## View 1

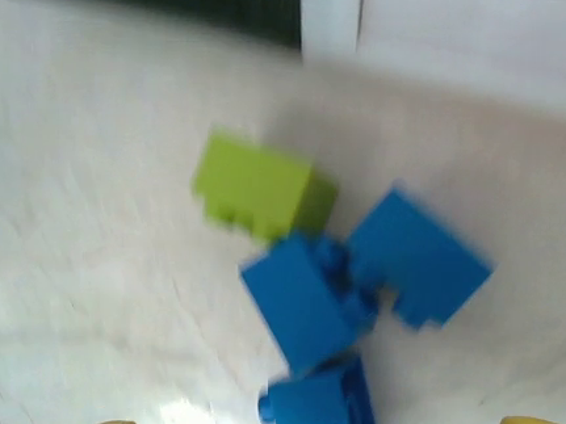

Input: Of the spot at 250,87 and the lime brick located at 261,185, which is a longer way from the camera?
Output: The spot at 250,87
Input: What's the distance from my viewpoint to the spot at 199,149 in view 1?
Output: 0.181 m
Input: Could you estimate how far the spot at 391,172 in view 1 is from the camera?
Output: 0.158 m
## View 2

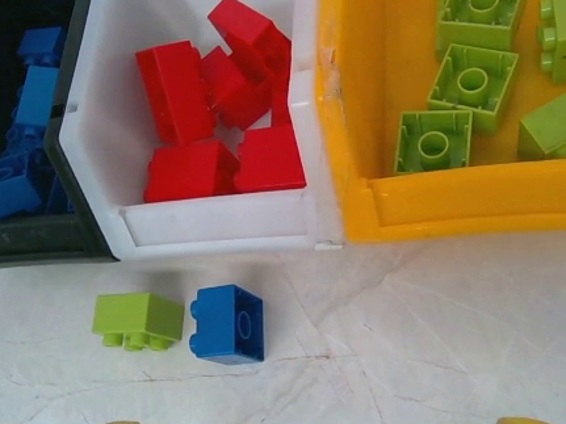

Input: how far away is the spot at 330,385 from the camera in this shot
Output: 0.229 m
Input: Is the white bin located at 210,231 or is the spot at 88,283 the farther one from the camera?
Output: The spot at 88,283
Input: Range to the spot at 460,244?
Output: 0.231 m
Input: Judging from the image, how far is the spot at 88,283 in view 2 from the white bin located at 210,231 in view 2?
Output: 0.111 m
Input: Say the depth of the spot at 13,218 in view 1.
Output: 0.204 m
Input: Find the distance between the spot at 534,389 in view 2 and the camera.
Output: 0.197 m
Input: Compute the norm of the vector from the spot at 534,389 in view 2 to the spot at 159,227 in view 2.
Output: 0.178 m
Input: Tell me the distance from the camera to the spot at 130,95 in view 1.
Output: 0.193 m
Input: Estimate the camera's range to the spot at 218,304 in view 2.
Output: 0.231 m
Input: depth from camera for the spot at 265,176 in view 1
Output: 0.138 m
